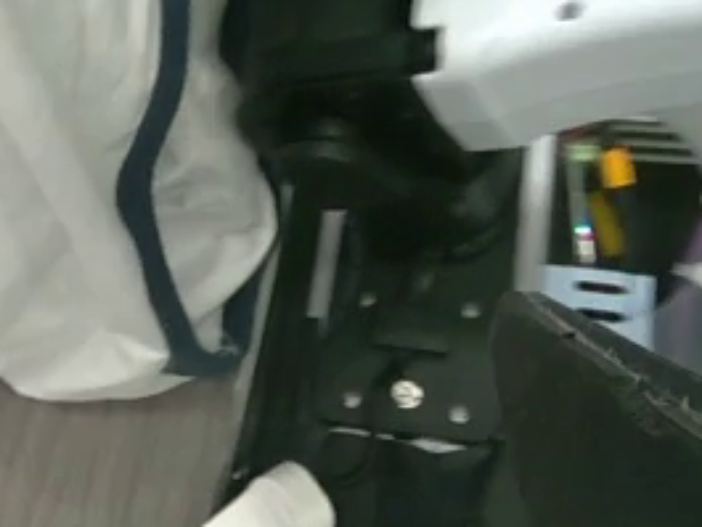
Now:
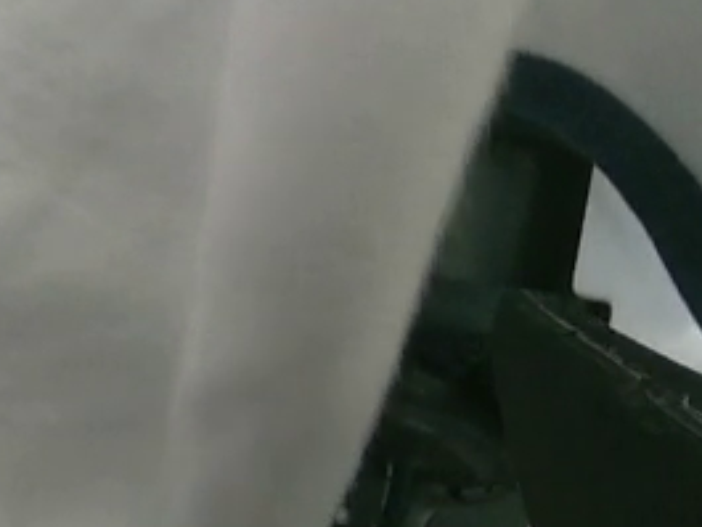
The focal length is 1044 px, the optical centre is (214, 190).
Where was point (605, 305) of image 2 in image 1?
[441, 30]
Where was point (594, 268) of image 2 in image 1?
[427, 0]
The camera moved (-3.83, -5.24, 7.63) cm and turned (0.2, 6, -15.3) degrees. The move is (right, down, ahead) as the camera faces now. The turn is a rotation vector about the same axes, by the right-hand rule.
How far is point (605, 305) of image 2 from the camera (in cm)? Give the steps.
Match in image 1: (441, 30)
Lens distortion: small
Without the rotation = (441, 30) rotated by (-0.2, -6, 15.3) degrees = (363, 87)
Disparity in x = 363 - 605 = -242 px
Pixels from centre = 363 - 214 = 149 px
Depth = (focal length × move right - pixels from centre × move ahead) / disparity = (1044 × (-3.83) - 149 × 7.63) / (-242) = (-3998.52 - 1136.87) / (-242) = -5135.39 / (-242) = 21.2 cm
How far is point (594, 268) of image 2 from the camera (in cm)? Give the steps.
Match in image 1: (427, 0)
Lens distortion: small
Without the rotation = (427, 0) rotated by (-0.2, -6, 15.3) degrees = (357, 54)
Disparity in x = 357 - 594 = -237 px
Pixels from centre = 357 - 214 = 143 px
Depth = (focal length × move right - pixels from centre × move ahead) / disparity = (1044 × (-3.83) - 143 × 7.63) / (-237) = (-3998.52 - 1091.09) / (-237) = -5089.61 / (-237) = 21.5 cm
